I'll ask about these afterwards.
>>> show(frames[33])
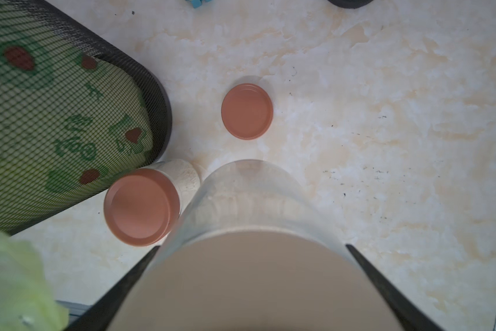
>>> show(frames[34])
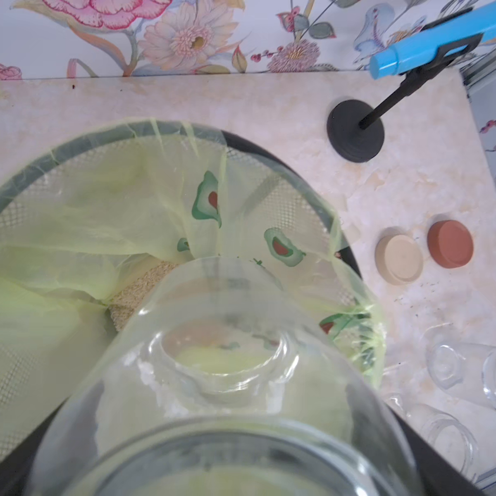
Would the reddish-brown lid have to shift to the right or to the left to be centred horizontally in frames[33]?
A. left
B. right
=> B
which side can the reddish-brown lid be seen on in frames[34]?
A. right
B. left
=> A
